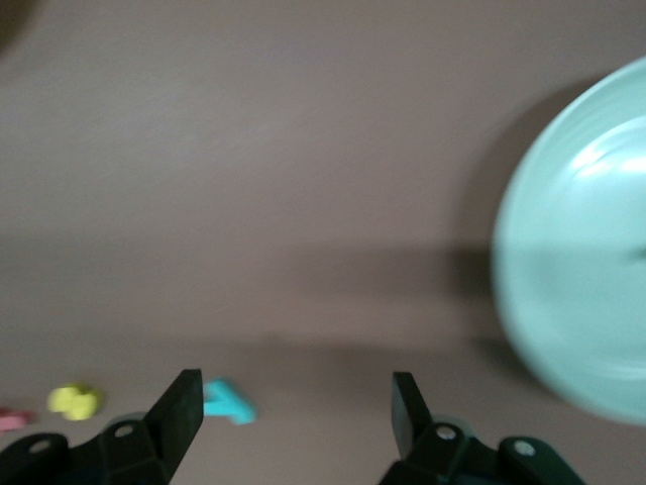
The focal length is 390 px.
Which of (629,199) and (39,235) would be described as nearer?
(629,199)

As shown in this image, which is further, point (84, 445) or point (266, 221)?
point (266, 221)

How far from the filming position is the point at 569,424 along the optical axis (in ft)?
0.804

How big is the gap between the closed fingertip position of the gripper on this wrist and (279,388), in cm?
9.3

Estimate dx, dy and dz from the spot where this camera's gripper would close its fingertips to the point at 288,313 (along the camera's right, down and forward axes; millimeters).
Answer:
(-12, -17, 78)

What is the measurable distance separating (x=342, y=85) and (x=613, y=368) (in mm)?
230

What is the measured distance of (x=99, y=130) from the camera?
0.231m

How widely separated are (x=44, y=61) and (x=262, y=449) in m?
0.272

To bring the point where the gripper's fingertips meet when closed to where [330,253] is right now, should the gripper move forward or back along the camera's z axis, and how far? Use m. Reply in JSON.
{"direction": "forward", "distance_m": 0.072}

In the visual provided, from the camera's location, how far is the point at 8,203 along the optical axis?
238mm

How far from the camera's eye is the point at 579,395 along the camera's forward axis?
22.1 cm

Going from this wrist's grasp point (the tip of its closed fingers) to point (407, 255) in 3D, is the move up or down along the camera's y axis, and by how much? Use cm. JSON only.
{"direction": "up", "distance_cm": 5.3}

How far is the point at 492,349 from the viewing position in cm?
24.0

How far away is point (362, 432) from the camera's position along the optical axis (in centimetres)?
25.1

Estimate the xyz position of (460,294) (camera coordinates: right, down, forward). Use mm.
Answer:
(82, 30, 236)

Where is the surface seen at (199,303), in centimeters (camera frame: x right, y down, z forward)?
(-7.9, 3.7, 24.3)

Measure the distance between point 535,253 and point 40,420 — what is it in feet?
1.083

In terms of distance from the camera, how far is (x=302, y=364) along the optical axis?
0.246 meters

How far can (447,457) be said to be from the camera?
99mm

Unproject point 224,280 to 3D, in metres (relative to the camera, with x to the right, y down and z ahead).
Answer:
(-0.062, 0.022, 0.240)

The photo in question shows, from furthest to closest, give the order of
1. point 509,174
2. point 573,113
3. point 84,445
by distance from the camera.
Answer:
point 509,174 → point 573,113 → point 84,445

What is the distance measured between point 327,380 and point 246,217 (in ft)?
0.373

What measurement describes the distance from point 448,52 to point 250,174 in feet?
0.433

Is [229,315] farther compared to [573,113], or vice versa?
[229,315]

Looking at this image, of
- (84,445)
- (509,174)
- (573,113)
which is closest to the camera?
(84,445)

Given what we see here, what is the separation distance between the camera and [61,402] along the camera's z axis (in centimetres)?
24.5

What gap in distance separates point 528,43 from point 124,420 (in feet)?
0.848
